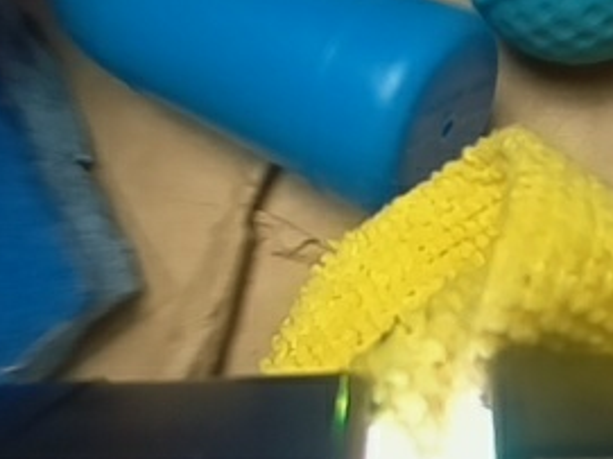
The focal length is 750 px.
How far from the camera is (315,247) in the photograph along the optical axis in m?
0.134

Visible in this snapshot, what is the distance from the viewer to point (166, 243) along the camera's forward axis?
0.143 meters

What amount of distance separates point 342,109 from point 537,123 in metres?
0.045

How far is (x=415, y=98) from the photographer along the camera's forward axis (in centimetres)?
9.4

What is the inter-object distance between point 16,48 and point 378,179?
3.28 inches

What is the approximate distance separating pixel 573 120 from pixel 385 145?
0.046m

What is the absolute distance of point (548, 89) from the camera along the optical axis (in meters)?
0.125

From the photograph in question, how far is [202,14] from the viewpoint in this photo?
4.22 inches

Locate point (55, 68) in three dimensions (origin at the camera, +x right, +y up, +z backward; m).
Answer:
(-0.050, 0.032, -0.151)

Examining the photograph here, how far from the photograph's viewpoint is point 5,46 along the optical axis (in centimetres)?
14.2

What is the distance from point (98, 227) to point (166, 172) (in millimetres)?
16

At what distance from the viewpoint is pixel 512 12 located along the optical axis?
0.335ft

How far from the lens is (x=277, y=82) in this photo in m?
0.103

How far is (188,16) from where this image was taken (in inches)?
4.26

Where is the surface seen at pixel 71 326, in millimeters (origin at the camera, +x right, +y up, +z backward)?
(-40, -16, -132)

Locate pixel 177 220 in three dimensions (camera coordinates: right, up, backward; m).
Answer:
(-0.024, 0.002, -0.143)
